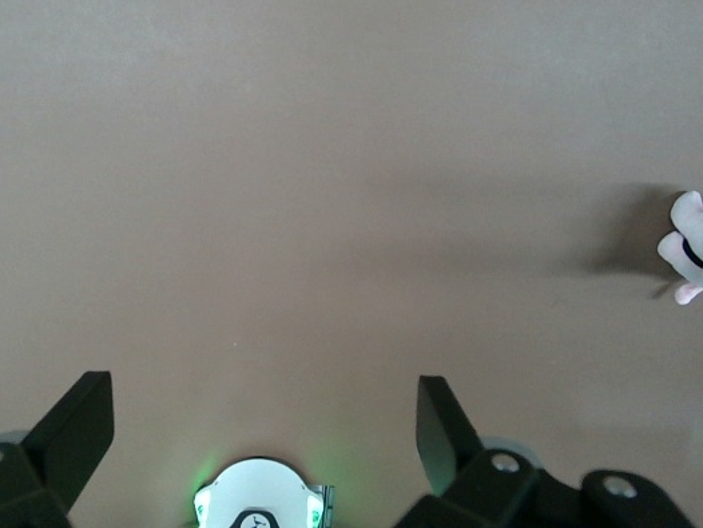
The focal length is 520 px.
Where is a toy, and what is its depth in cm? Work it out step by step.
Pixel: (690, 247)
Opposite edges: (689, 191), (689, 301)
Span in the image = 301 − 191 = 110 px
Physical span ≈ 13.7 cm
Depth = focal length × physical span / span in the image = 520 × 13.7 / 110 = 64.8 cm
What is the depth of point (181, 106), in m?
0.61
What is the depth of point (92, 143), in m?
0.62
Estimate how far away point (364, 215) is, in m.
0.64
